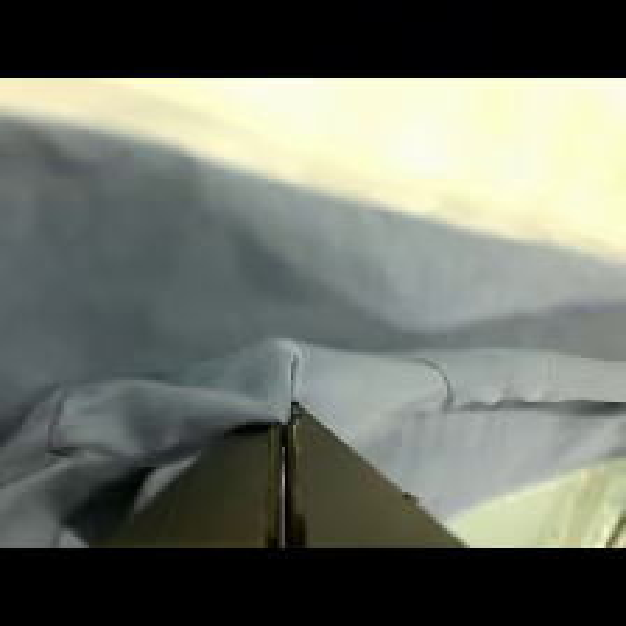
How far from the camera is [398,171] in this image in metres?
0.27

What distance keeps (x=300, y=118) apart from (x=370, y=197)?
4.9 cm

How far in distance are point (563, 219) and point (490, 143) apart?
9.6 centimetres

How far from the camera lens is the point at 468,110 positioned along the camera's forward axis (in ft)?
0.93

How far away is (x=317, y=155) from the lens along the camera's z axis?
23.8cm

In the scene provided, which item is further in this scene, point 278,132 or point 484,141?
point 484,141

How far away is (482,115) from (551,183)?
83 millimetres

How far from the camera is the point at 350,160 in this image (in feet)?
0.82

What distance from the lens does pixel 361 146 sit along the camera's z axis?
25.1 centimetres

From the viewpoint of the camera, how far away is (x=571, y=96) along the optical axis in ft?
1.10

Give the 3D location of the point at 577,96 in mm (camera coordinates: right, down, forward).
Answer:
(144, -115, 339)

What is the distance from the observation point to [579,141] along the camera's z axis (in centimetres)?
35.3

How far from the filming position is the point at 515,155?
319 millimetres

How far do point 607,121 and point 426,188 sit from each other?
0.493 feet

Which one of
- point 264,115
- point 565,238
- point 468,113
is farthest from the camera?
point 565,238

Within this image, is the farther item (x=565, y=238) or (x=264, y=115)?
(x=565, y=238)

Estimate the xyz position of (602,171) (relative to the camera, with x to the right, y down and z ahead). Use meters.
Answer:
(0.177, -0.087, 0.383)

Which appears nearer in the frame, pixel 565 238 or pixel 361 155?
pixel 361 155

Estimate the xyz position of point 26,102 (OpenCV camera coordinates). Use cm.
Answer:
(-6.6, -5.6, 16.8)

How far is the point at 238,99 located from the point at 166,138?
0.03m

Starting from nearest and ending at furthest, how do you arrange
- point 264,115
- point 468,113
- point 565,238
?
point 264,115, point 468,113, point 565,238

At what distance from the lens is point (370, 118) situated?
248 mm
